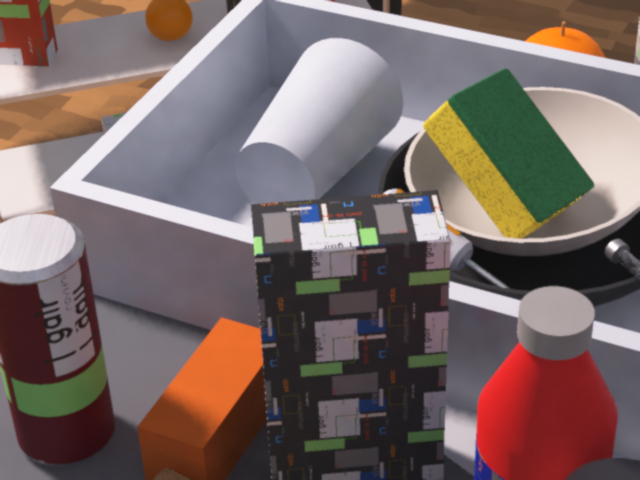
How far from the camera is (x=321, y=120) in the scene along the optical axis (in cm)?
89.5

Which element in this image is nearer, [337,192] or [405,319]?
[405,319]

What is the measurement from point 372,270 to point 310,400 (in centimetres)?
8.4

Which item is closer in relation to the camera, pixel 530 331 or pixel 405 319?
pixel 530 331

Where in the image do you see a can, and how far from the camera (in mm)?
(52, 342), 712 mm

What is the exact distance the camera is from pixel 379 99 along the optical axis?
36.67 inches

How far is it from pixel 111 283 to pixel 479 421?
1.056 ft

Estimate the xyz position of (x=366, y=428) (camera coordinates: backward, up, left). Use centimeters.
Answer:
(-71.0, -9.3, -2.3)

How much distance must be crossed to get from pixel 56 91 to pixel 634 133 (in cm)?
108.9

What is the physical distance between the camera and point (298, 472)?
2.380 ft

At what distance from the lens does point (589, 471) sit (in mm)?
577

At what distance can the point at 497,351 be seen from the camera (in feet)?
2.485

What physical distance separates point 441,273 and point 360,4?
136.9 centimetres

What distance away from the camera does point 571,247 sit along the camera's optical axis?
2.707 feet

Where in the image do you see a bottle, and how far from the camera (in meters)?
[546,396], 0.584 meters

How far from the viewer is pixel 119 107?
2.147 meters

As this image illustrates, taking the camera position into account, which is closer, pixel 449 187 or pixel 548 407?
pixel 548 407

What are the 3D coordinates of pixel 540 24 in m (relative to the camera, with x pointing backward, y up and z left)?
(-2.298, 0.342, -0.350)

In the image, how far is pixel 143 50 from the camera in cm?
190.1
